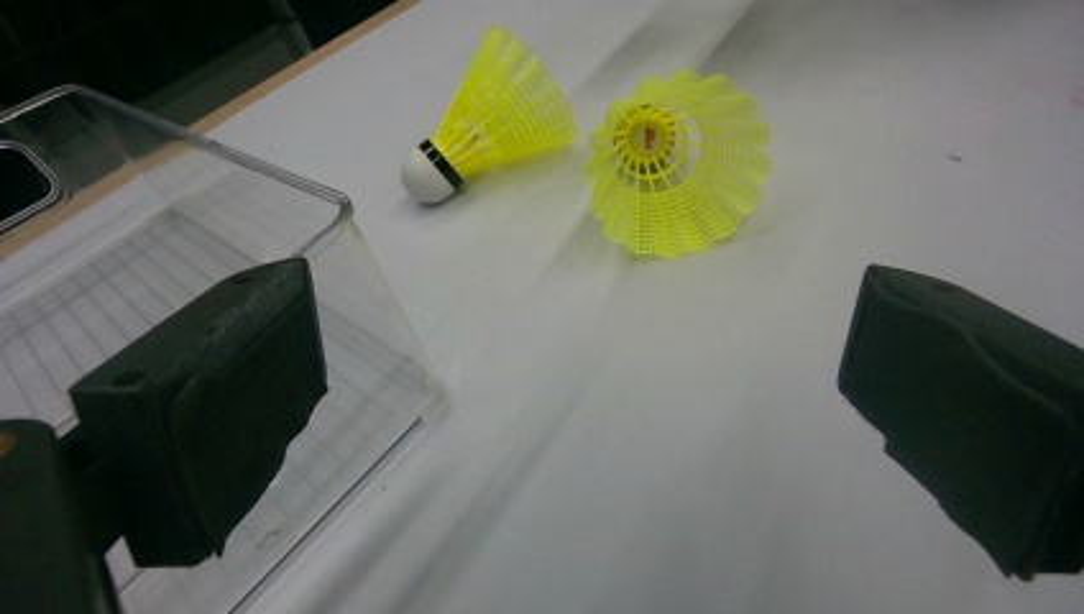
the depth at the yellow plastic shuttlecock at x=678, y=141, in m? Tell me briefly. Estimated at 0.224 m.
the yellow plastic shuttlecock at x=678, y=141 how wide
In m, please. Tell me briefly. Around 0.064 m, I'd say.
